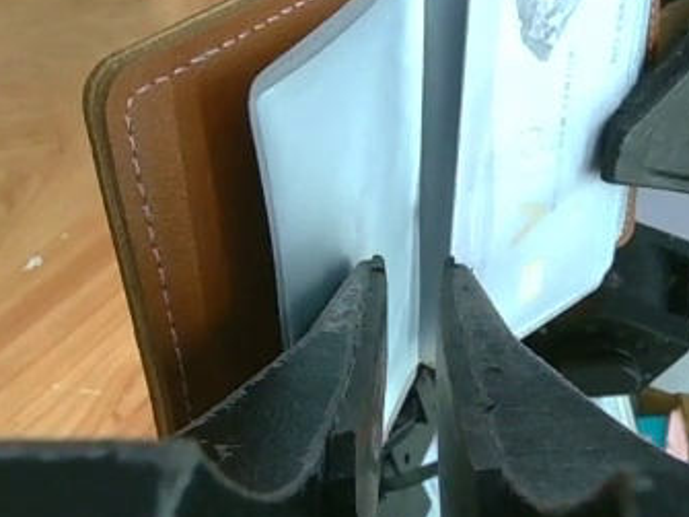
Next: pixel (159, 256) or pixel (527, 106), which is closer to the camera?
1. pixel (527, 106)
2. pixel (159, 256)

2

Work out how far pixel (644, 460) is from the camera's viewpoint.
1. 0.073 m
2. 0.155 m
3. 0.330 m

1

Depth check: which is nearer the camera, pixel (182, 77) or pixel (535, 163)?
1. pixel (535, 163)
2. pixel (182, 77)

2

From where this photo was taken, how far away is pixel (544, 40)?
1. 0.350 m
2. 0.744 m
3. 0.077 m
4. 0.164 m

4

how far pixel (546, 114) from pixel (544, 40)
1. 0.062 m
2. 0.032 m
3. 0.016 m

3

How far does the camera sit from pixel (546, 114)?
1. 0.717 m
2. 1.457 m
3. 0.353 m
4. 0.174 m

4

